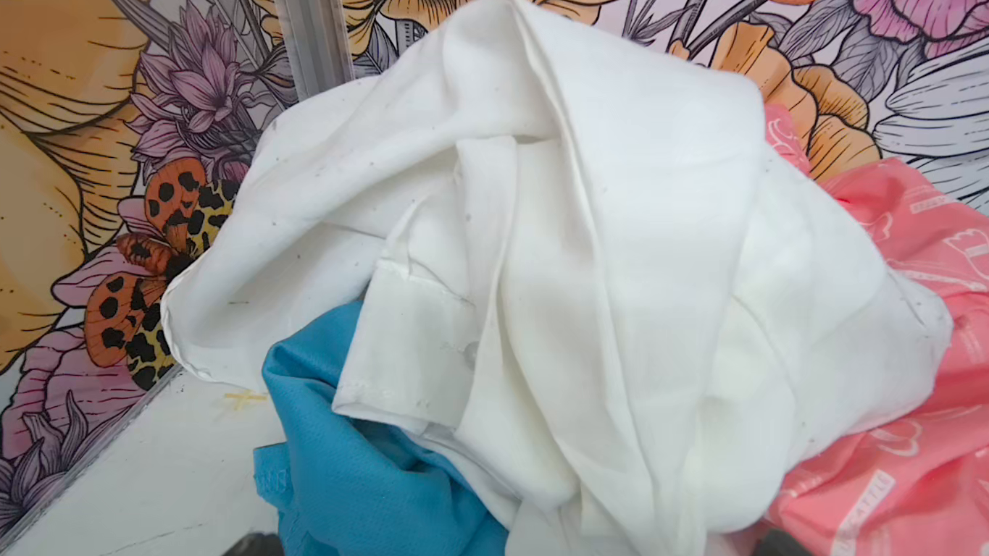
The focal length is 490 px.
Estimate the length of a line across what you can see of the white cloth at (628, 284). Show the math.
Physical span: about 14.2 cm
Endpoints: (479, 493), (760, 101)
Span in pixels = sqrt((760 - 479)^2 + (493 - 101)^2) = 482 px
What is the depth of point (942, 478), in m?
0.156
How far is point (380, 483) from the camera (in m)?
0.155
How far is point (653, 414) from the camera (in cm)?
11.0
